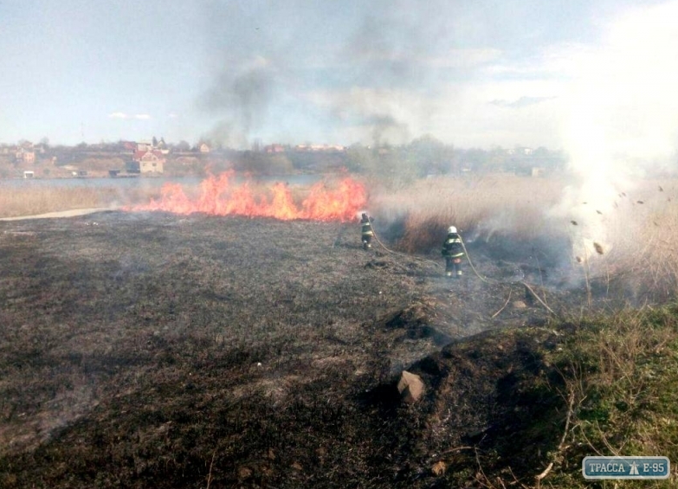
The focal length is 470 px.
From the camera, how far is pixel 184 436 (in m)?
4.67

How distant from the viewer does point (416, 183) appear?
2409 centimetres

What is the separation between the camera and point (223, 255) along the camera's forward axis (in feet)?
46.5

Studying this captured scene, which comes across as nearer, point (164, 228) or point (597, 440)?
point (597, 440)

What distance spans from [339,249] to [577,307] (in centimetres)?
802

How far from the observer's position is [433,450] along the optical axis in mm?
4264

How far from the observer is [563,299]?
8950mm

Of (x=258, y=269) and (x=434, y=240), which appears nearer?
(x=258, y=269)

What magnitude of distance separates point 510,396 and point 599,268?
600 cm

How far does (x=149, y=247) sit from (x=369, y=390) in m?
12.2

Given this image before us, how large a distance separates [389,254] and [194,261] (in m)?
5.69

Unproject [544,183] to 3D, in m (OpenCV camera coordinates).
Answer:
(8.82, -2.64, 20.22)

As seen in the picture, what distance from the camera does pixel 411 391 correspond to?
510cm

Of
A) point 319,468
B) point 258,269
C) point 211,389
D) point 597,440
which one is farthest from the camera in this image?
point 258,269

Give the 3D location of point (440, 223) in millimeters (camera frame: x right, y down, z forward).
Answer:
(3579, -735, 16639)

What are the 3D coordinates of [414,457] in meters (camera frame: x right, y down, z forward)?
(0.67, 1.90, 4.20)

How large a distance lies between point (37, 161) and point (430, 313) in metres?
76.0

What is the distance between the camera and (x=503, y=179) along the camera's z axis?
2159 centimetres

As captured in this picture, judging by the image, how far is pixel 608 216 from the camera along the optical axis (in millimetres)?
10838

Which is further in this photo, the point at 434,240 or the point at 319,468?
the point at 434,240

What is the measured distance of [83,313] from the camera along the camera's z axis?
8804mm

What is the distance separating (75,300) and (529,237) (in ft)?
40.2

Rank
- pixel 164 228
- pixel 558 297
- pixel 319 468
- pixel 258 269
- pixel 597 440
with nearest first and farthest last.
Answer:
1. pixel 597 440
2. pixel 319 468
3. pixel 558 297
4. pixel 258 269
5. pixel 164 228
